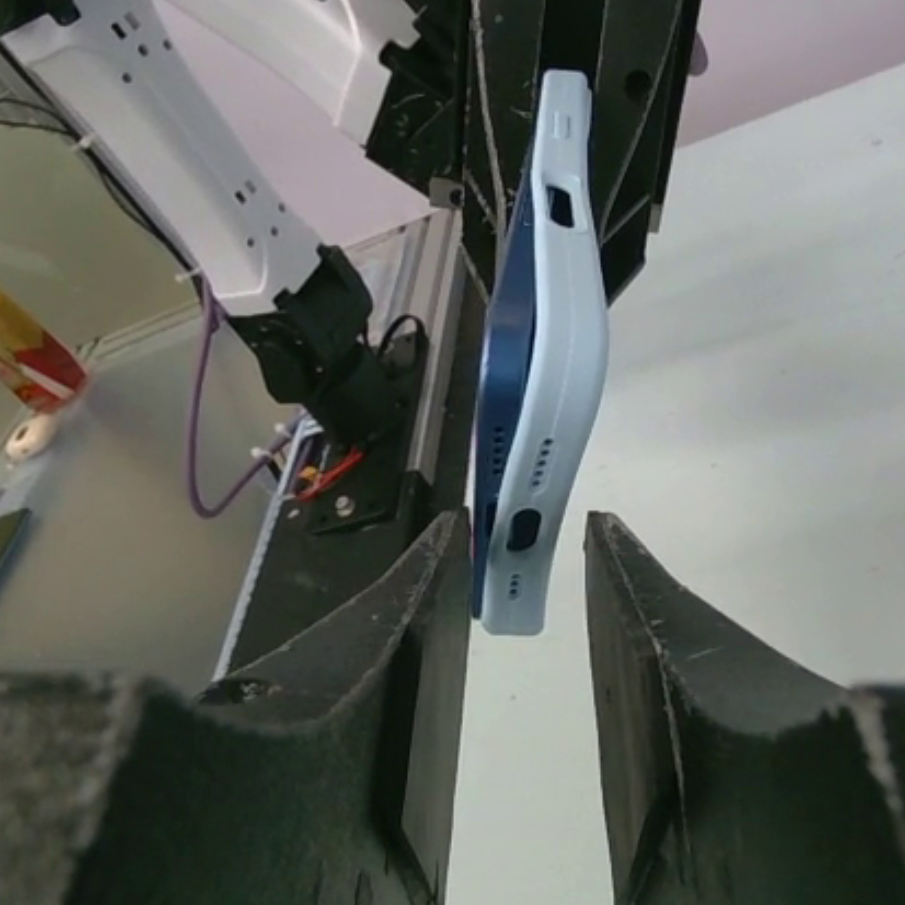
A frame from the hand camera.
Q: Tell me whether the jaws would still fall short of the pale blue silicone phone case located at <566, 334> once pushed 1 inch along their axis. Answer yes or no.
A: no
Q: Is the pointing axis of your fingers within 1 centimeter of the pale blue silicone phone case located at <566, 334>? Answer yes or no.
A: no
